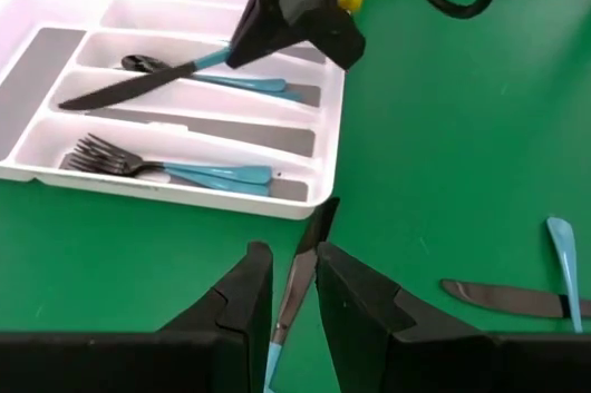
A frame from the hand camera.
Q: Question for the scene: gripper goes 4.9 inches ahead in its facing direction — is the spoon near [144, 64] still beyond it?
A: yes
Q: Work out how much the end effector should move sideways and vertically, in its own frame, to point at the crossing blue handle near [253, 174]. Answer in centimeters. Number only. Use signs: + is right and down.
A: -1.9, 3.1
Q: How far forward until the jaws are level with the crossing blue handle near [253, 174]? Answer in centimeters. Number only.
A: 20.8
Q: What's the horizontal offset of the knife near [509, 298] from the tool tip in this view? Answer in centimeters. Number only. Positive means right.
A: 17.1
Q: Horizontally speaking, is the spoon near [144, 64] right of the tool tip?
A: no
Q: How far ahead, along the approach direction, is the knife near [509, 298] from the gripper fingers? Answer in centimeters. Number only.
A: 12.7
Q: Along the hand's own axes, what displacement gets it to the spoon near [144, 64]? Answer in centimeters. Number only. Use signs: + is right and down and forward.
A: -13.5, -6.2, 30.7
